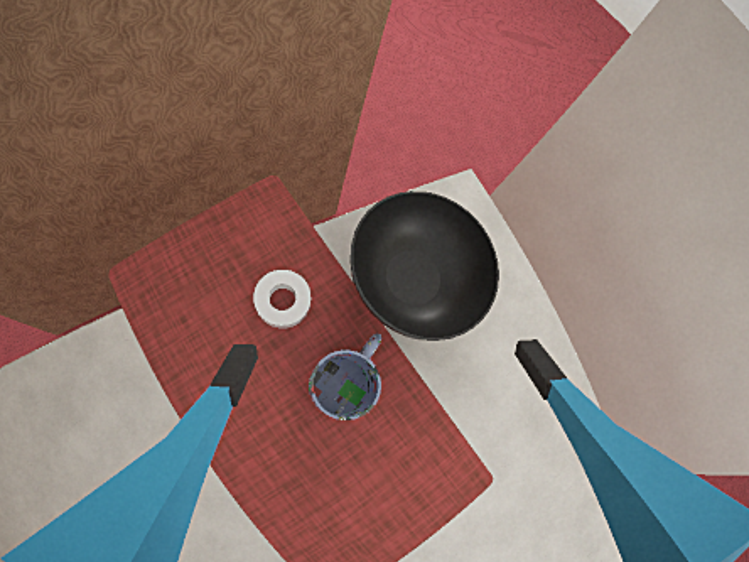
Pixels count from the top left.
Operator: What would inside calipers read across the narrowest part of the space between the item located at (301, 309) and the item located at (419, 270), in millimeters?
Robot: 54 mm
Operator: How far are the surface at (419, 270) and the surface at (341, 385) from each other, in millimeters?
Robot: 177 mm
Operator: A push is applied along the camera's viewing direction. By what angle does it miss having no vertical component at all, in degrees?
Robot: 69 degrees
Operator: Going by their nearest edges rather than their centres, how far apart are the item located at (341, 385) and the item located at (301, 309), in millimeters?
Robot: 53 mm
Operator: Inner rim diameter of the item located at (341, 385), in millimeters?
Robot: 66 mm
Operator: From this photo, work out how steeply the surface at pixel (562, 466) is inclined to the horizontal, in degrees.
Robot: 0 degrees
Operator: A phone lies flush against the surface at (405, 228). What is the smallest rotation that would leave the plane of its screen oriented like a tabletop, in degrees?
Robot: 41 degrees
